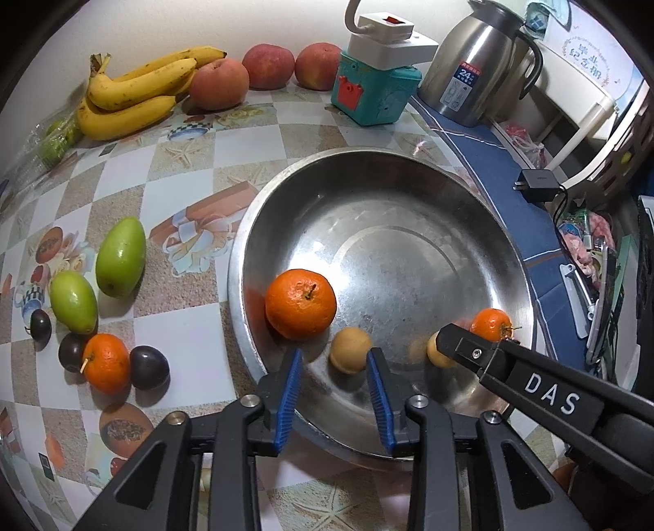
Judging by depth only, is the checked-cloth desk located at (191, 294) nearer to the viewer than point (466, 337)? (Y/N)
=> N
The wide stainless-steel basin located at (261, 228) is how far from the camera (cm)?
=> 14.3 cm
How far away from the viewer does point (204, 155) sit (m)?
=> 0.187 m
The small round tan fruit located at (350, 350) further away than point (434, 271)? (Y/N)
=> N
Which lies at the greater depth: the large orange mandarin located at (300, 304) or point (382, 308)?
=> point (382, 308)
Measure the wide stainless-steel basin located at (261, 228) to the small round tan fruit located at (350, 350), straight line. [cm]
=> 8.7 cm
